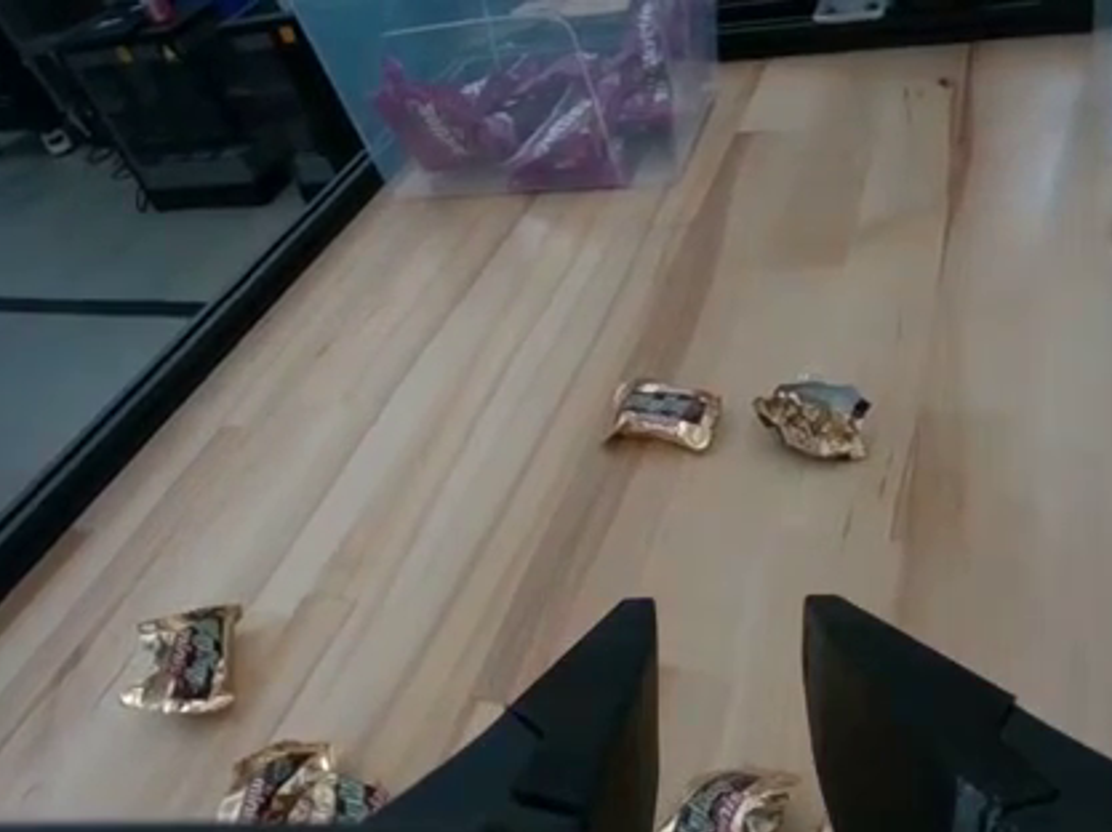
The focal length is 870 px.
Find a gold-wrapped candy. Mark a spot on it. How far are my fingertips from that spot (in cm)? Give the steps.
Where the fingertips would meet: at (720, 638), depth ≈ 11.0 cm
Gold-wrapped candy: at (188, 638), depth ≈ 32.6 cm
Ahead = object depth - fingertip depth = 32.6 - 11.0 = 21.6 cm
Right of the fingertips ≈ -18.2 cm
Down from the fingertips ≈ 3.8 cm
Total distance = sqrt(ahead^2 + right^2 + down^2) = sqrt(21.6^2 + (-18.2)^2 + 3.8^2) = 28.5 cm
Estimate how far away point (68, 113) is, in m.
3.06
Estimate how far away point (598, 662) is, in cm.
8.5
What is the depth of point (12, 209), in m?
3.09
